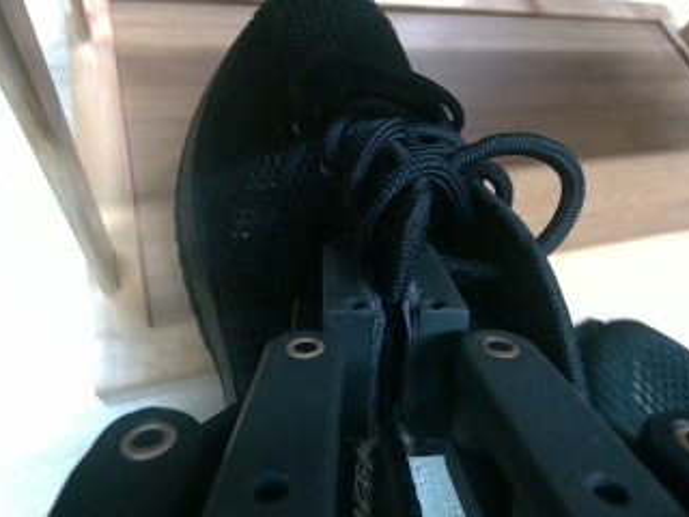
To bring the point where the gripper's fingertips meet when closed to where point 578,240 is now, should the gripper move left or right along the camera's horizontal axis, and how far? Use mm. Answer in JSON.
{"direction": "right", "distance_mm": 123}

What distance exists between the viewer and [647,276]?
268 mm

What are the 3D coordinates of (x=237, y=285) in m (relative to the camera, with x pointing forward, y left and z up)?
(0.130, 0.030, -0.007)

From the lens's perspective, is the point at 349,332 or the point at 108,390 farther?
the point at 108,390

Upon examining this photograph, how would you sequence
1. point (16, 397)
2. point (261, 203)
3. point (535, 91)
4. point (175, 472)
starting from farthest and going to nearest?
point (535, 91) > point (16, 397) > point (261, 203) > point (175, 472)

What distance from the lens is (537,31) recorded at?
34.7 cm

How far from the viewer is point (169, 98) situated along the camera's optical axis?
0.23 m

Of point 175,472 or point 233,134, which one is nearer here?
point 175,472

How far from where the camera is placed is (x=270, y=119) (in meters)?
0.13

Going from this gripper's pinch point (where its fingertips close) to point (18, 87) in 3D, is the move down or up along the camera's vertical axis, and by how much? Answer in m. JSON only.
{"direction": "up", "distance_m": 0.039}

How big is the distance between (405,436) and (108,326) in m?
0.13

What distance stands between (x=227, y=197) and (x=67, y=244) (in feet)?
0.32

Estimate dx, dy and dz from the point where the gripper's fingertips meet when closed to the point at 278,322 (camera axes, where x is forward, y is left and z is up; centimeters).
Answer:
(1.2, 2.4, -0.9)

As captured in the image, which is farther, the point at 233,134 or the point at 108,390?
the point at 108,390

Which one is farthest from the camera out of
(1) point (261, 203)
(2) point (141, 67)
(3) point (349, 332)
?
(2) point (141, 67)

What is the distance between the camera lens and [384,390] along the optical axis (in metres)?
0.09

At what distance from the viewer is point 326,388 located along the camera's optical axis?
0.210 ft

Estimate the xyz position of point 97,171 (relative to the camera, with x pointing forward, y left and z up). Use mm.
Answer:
(199, 107, 38)

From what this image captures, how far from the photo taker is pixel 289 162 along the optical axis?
126 millimetres

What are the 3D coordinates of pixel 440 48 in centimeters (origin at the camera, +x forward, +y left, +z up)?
(30.8, -6.3, 13.8)

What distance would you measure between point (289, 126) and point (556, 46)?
298mm

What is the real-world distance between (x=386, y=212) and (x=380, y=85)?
0.05 metres

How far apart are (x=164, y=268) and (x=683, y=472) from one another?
0.18 meters

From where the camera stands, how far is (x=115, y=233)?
0.617 feet

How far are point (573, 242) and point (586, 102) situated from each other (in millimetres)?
122

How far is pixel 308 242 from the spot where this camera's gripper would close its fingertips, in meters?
0.02

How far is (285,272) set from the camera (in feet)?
0.41
